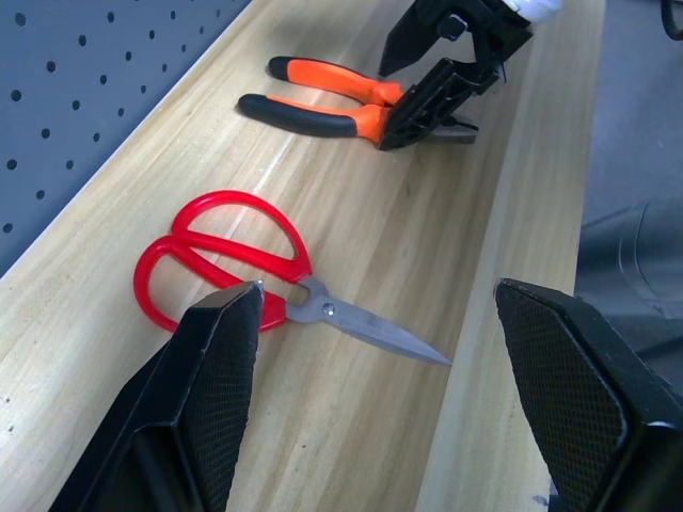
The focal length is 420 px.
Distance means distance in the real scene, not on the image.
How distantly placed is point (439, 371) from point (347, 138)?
160 mm

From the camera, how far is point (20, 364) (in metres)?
0.20

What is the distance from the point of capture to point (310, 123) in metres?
0.27

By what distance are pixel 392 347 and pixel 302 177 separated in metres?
0.12

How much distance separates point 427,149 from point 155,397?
9.58 inches

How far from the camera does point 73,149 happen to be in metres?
0.25

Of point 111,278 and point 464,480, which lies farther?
point 111,278

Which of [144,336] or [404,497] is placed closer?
[404,497]

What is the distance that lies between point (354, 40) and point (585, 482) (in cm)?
34.1

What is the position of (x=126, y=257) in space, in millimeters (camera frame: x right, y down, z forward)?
(-118, -1, 231)

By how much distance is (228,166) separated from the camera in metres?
0.27

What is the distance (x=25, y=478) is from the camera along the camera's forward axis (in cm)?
17.7

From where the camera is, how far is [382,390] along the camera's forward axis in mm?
195

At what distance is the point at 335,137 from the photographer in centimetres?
27.6

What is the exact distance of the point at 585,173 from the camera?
262mm

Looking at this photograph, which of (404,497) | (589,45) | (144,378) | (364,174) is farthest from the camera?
(589,45)

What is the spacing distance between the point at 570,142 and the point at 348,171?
0.15 meters

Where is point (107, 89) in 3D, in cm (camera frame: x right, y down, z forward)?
(-14.3, -10.4, 25.6)

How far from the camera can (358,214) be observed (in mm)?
247

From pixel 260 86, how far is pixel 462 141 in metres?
0.15

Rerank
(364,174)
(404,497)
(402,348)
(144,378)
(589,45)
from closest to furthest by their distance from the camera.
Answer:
(144,378) → (404,497) → (402,348) → (364,174) → (589,45)

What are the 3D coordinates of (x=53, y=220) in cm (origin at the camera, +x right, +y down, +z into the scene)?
(-17.0, -2.3, 24.8)

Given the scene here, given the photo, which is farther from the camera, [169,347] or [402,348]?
[402,348]
